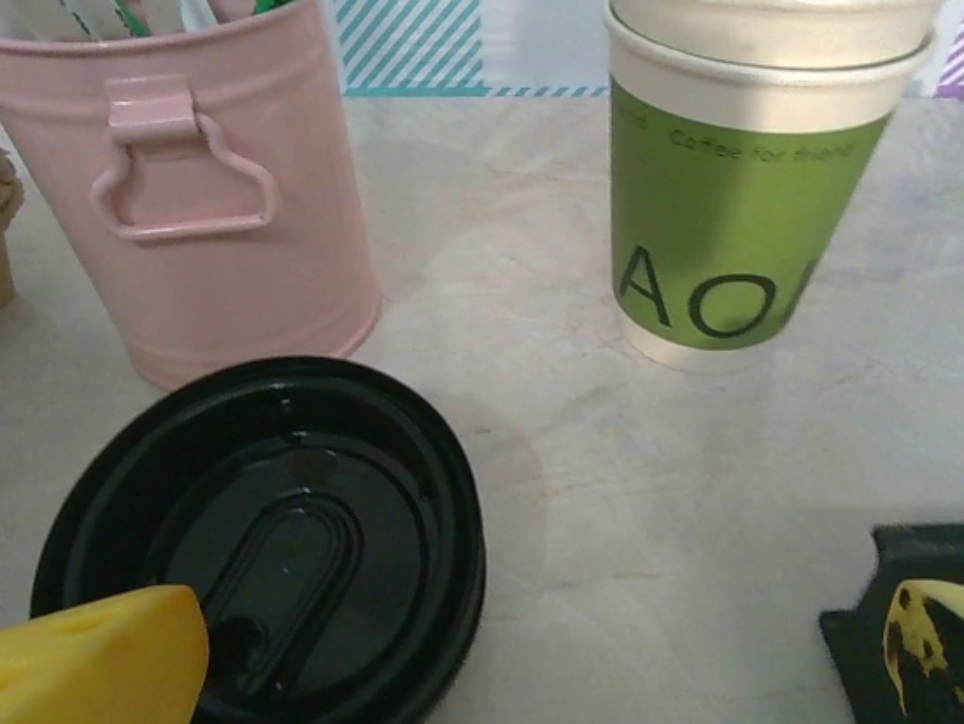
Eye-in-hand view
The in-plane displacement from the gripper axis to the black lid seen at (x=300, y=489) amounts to 2.3 inches to the left and 1.2 inches down.
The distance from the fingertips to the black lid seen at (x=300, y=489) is 3.7 inches.
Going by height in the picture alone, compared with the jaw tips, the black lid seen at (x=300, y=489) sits higher.
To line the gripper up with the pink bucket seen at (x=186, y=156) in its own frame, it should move 3.5 inches to the left and 1.7 inches up.
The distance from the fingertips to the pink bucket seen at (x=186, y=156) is 5.8 inches.
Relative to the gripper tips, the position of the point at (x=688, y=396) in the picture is higher.
